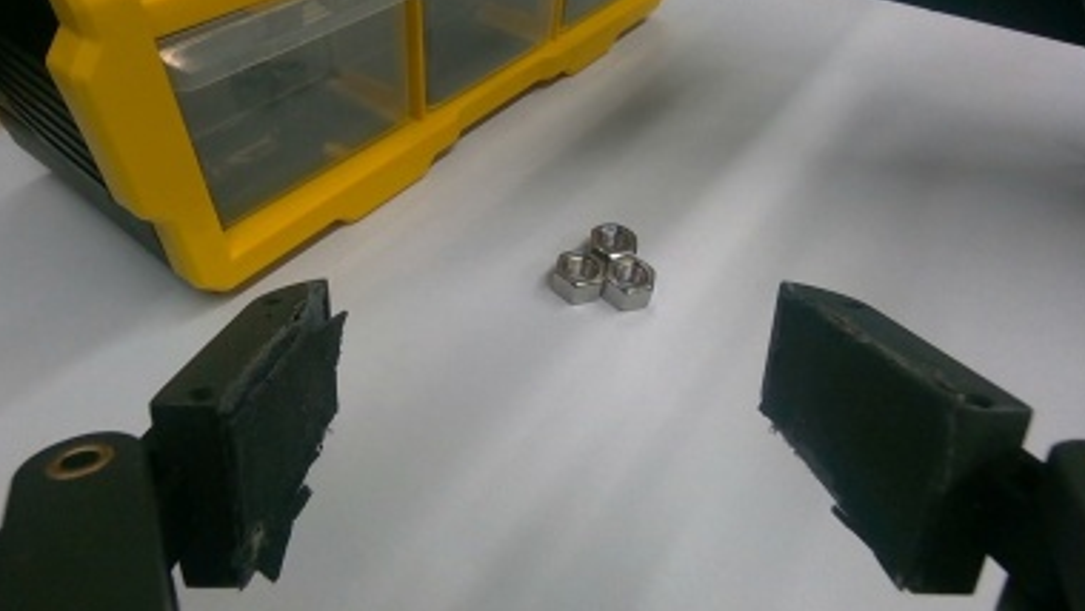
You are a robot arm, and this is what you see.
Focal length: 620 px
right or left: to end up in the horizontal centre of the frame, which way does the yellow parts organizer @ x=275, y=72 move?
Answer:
right
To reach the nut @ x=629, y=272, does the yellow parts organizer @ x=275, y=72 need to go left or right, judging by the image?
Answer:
right
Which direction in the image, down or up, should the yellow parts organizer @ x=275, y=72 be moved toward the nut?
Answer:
down
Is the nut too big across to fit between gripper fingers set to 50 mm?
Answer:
Nope
